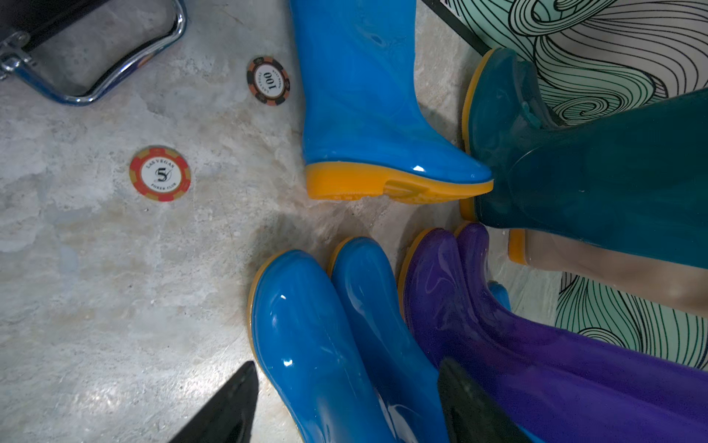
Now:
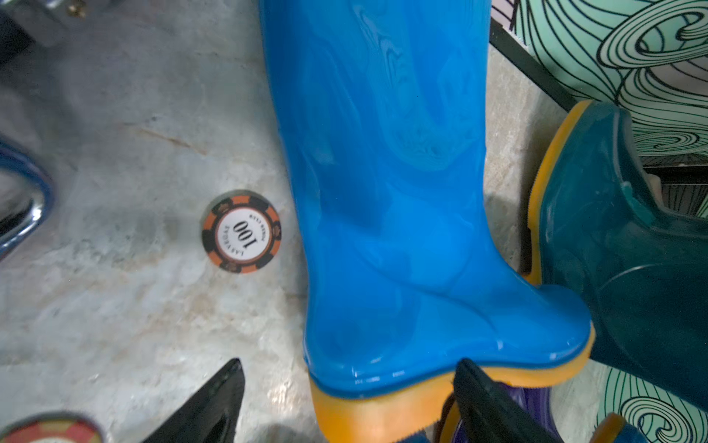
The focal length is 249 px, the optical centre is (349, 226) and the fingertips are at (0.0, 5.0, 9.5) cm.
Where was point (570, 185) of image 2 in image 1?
[486, 102]
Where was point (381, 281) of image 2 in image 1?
[346, 105]
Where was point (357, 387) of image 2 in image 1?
[331, 154]
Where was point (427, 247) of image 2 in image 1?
[375, 95]
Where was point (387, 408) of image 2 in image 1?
[348, 170]
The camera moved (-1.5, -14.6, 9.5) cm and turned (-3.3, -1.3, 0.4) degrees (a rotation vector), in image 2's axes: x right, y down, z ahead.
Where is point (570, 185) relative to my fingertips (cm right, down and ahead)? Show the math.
Match in image 1: (486, 102)
Lens distortion: small, but non-square pixels can throw off triangulation
Estimated depth ≈ 23.7 cm
Right of the camera ≈ 21.1 cm
Down from the camera ≈ -3.7 cm
Offset = (right, down, depth) - fingertips = (21.1, -3.7, 23.7) - (0.0, 5.0, 9.5) = (21.1, -8.7, 14.2) cm
Would closing now pinch that exact spot? no
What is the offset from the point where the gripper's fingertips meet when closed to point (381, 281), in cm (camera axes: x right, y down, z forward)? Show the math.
Match in image 1: (346, 105)
Lens distortion: small, but non-square pixels can throw off triangulation
Estimated depth ≈ 12.8 cm
Right of the camera = (x - centre x) · depth / focal length = (381 - 349) · 12.8 / 249 = 1.6 cm
Down from the camera = (y - centre y) · depth / focal length = (281 - 226) · 12.8 / 249 = 2.8 cm
Offset = (right, down, depth) - fingertips = (1.6, 2.8, 12.8) - (0.0, 5.0, 9.5) = (1.6, -2.2, 3.3) cm
Would closing now pinch that exact spot? no
